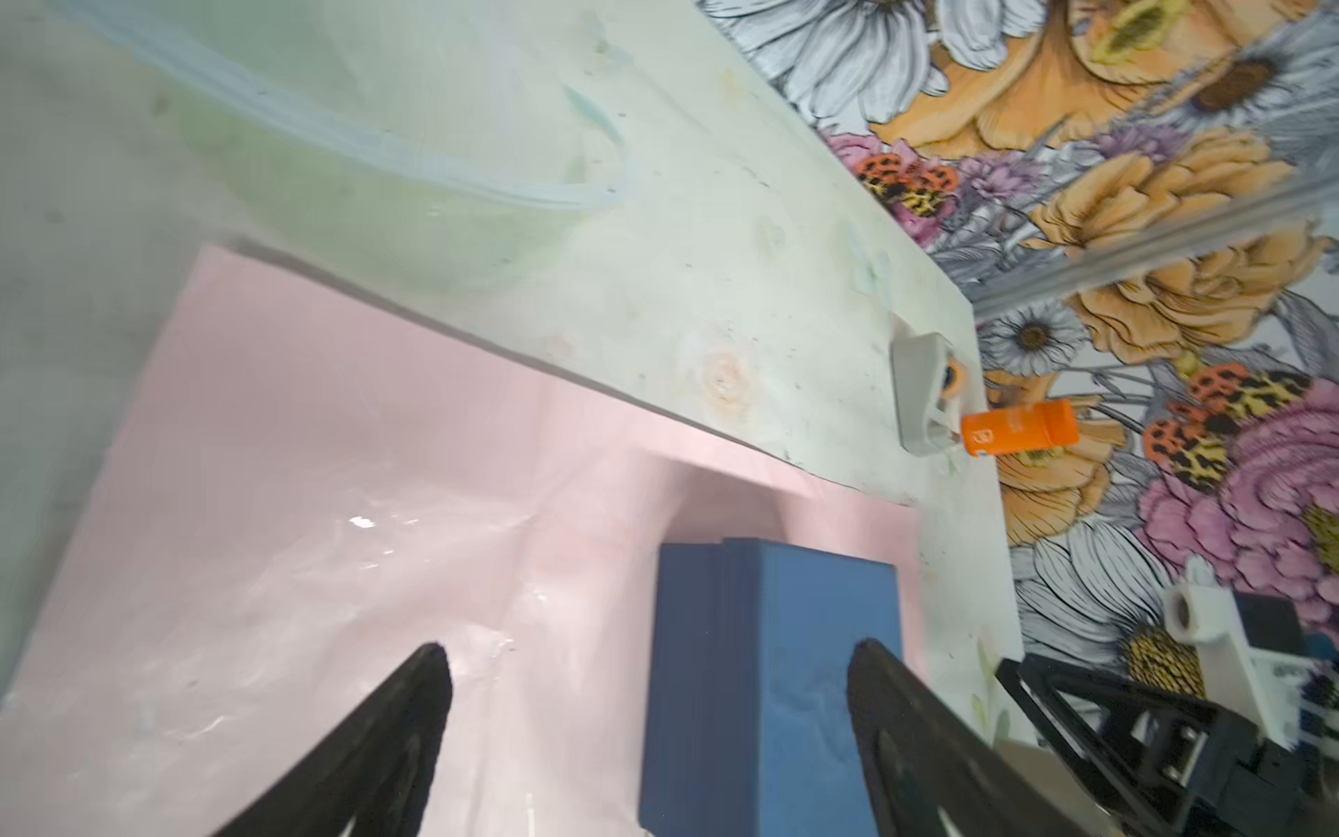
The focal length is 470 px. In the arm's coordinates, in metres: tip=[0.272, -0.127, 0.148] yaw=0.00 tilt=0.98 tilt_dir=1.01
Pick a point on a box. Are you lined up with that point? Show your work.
Box: at (768, 689)
Going straight down, the gripper lands at: (444, 621)
Gap right in the picture ≈ 0.113 m
Gap up in the picture ≈ -0.027 m
Picture right, in the arm's axes = (cos(yaw), sin(yaw)) = (cos(0.00), sin(0.00)) = (1.000, 0.000)
Picture up, in the arm's axes = (-sin(yaw), cos(yaw)) = (0.000, 1.000)
Move = gap right × picture right + gap up × picture up = 0.113 × (1.000, 0.000) + (-0.027) × (0.000, 1.000) = (0.113, -0.027) m
New position = tip + move = (0.272, -0.127) + (0.113, -0.027) = (0.385, -0.154) m
Distance to move = √(0.113² + (-0.027)²) = 0.116 m
Lined up (within 0.02 m)? 0.116 ≥ 0.02, so no
